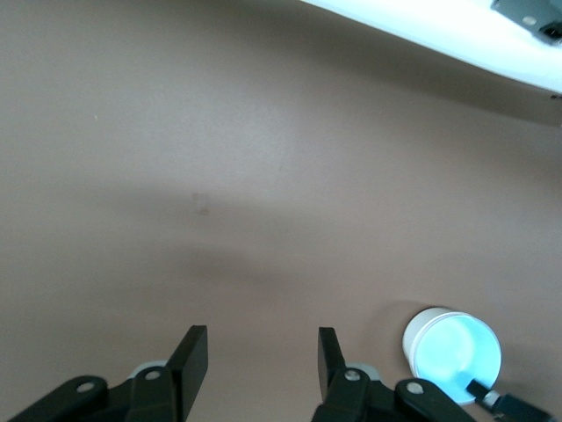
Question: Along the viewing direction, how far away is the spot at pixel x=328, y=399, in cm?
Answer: It's about 9.8 cm away.

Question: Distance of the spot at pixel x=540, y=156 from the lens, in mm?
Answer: It's about 505 mm away.

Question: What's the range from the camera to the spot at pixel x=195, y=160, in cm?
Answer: The depth is 43.3 cm.

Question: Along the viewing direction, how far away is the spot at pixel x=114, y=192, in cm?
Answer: The camera is 42.5 cm from the spot at pixel x=114, y=192.

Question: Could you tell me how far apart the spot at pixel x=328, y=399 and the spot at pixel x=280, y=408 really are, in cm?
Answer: It comes to 47.4 cm.

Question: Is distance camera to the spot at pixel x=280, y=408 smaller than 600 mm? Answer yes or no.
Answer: Yes

